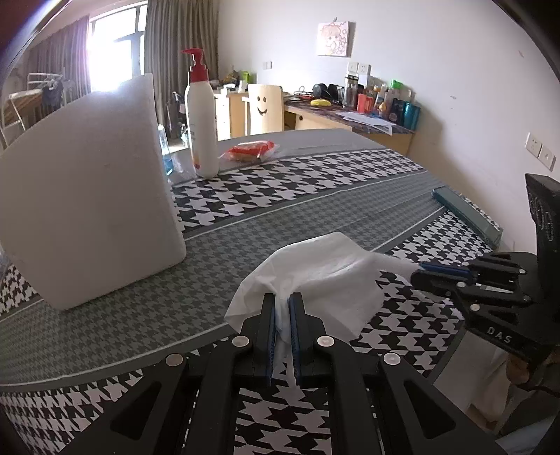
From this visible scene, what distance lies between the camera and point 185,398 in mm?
54

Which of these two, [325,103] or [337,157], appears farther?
[325,103]

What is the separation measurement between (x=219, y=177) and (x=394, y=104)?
3.654ft

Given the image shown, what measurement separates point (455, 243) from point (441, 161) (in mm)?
956

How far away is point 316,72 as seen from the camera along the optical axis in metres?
1.228

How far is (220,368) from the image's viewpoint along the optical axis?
0.062m

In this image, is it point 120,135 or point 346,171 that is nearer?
point 120,135

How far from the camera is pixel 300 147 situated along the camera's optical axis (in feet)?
1.364

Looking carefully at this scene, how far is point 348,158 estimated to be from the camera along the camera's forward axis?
1.293ft

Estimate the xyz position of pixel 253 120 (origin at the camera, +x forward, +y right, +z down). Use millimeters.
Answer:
(1154, -167, -748)

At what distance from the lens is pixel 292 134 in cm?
48.6

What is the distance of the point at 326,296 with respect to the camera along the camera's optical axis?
136 mm

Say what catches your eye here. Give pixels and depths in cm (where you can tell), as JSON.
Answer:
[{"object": "white pump bottle", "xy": [201, 118], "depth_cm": 23.6}, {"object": "worktop", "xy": [315, 196], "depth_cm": 27.8}, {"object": "large white foam block", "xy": [87, 196]}, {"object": "red snack packet", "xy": [250, 151], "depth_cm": 33.1}, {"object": "white tissue", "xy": [325, 277], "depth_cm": 13.6}]

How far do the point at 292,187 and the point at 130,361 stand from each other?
0.897 ft

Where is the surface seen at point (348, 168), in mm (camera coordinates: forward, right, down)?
(354, 119, -133)

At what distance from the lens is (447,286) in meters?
0.129

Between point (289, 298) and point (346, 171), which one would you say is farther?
point (346, 171)

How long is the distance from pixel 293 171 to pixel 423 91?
1075mm
